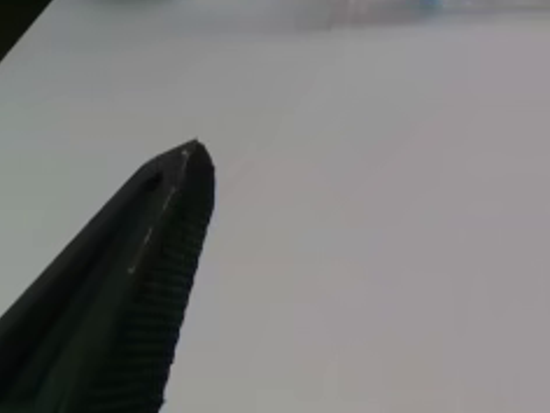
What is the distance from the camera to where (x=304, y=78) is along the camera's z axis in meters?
0.431

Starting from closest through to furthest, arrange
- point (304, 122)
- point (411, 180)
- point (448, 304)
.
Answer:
point (448, 304)
point (411, 180)
point (304, 122)

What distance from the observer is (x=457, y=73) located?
1.345 feet

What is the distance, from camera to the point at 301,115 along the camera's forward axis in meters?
0.405

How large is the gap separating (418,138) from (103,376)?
306mm

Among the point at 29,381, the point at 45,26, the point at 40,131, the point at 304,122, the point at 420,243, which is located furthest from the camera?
the point at 45,26

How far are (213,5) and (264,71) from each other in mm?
99

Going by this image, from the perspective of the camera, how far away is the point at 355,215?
0.338 meters

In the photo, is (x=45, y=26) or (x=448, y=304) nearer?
(x=448, y=304)

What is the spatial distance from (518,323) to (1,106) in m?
0.320

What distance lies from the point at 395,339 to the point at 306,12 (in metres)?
0.273

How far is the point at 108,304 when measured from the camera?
0.089m

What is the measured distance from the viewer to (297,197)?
1.164 ft

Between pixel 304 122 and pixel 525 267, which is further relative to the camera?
pixel 304 122

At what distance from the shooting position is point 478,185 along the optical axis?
33.7 cm

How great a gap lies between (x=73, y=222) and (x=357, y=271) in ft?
0.454

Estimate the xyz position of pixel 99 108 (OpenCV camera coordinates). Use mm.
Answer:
(-94, -54, 441)

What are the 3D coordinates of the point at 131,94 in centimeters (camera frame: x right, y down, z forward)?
(-7.8, -6.3, 44.7)

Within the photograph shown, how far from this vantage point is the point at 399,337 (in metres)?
0.282

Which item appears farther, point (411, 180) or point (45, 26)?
point (45, 26)

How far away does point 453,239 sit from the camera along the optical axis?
31.4cm

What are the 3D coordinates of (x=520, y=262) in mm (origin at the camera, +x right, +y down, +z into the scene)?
(101, 23, 298)

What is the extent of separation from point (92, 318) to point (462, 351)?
20.8cm
